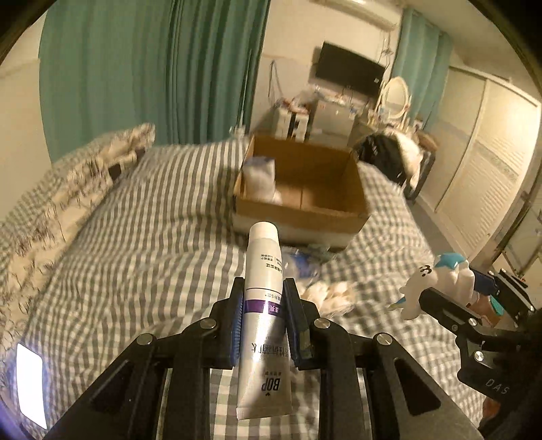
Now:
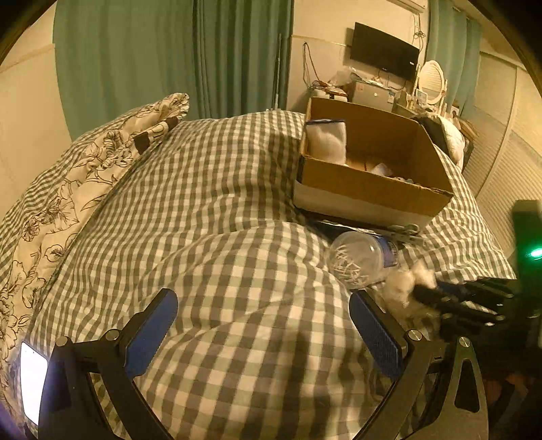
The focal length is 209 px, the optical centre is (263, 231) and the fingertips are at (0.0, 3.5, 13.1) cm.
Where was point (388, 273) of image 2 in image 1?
[308, 282]
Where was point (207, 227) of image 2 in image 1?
[166, 248]
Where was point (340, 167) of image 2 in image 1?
[262, 203]
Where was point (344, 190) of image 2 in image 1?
[270, 218]
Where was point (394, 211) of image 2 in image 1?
[315, 232]
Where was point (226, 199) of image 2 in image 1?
[181, 225]
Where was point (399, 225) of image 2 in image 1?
[319, 244]
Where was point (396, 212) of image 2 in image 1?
[317, 233]
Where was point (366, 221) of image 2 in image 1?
[292, 241]
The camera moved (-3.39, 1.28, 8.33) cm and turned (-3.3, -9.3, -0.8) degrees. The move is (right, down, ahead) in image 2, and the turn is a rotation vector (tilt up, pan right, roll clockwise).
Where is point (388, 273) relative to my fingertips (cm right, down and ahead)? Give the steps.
In image 1: (308, 282)
Lens distortion: too large to triangulate
Depth by eye: about 20.0 cm
Right of the camera: about 14.0 cm
Down from the camera: about 4.6 cm
From the fingertips = (right, down, depth) - fingertips = (14.0, 4.6, 20.0) - (0.0, 3.5, 13.1) = (14.0, 1.1, 6.9) cm
Is that point where the fingertips would close? no
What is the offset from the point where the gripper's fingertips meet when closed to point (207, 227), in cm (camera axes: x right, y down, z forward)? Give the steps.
In image 1: (166, 248)
Lens distortion: small
With the camera's turn undone = (166, 248) rotated by (3.3, 9.3, 0.8) degrees = (205, 234)
Shift in y = 234 - 227 = 7 px, too small to triangulate
Depth by eye: about 27.6 cm
Right of the camera: about -7.6 cm
Down from the camera: about -0.5 cm
From the fingertips = (right, down, depth) - fingertips = (-7.6, -0.5, 27.6) - (0.0, 3.5, 13.1) = (-7.6, -4.0, 14.5) cm
Is that point where the fingertips would close? no
